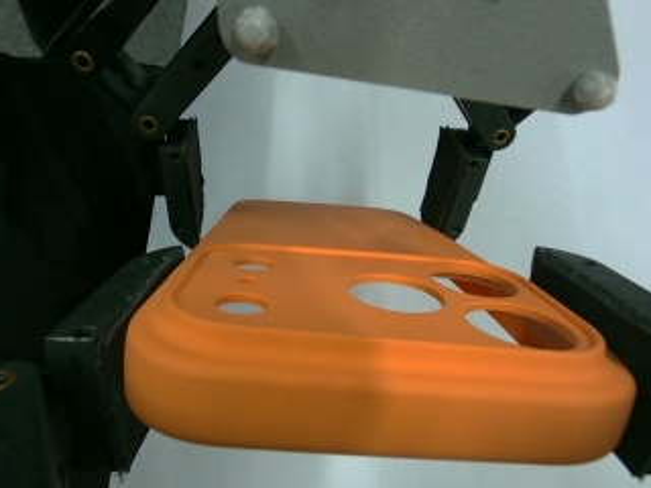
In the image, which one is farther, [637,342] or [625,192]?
[625,192]

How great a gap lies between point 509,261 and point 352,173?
0.100 metres

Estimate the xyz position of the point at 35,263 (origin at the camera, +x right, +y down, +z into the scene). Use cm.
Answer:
(-16.2, 1.1, 24.3)

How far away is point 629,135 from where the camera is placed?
0.289 metres

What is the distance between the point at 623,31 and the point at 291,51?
337 millimetres

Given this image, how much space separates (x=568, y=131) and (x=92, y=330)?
0.993 feet

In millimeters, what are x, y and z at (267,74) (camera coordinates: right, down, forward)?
(-35, -102, 264)

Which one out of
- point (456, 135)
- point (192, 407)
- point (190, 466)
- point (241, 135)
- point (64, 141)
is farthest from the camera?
point (64, 141)

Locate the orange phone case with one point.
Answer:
[365, 350]

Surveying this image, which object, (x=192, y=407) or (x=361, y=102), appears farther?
(x=361, y=102)

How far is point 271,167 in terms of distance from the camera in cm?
24.5

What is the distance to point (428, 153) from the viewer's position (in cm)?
26.3

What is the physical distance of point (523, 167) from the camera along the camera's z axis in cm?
26.9

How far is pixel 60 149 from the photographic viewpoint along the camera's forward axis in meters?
0.294

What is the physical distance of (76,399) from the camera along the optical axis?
6.0cm

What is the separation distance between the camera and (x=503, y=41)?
0.090m

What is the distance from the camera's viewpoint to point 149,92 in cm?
12.3

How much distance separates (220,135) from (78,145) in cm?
13.1
